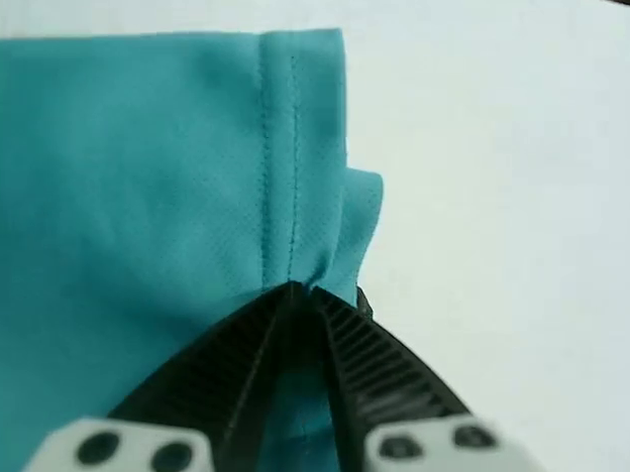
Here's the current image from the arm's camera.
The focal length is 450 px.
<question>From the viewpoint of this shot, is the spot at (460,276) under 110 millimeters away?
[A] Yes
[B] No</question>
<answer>[B]</answer>
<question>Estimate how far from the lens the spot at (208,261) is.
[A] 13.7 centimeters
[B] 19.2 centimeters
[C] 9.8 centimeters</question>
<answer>[A]</answer>
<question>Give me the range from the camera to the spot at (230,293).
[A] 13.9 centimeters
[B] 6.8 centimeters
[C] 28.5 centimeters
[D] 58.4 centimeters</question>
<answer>[A]</answer>
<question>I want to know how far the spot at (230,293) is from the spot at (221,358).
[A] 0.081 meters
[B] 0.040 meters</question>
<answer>[B]</answer>
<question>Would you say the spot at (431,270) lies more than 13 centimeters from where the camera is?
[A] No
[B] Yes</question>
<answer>[B]</answer>
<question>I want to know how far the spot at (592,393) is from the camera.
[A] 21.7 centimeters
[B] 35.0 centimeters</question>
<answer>[A]</answer>
